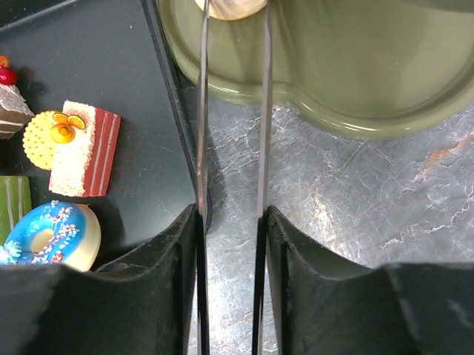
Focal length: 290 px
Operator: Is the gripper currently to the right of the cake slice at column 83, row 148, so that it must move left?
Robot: Yes.
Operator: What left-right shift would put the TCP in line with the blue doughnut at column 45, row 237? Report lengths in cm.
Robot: Looks like 13.7 centimetres left.
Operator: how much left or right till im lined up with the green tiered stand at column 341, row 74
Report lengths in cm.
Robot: Looks like 7.8 centimetres right.
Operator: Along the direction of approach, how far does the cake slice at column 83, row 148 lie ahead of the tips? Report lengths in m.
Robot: Close to 0.064 metres.
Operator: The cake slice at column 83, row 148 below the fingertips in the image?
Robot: No.
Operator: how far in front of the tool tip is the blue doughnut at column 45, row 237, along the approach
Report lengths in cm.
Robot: Around 2.1 centimetres forward.
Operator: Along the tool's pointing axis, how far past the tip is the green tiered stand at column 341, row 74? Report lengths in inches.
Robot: 4.1 inches in the pointing direction.
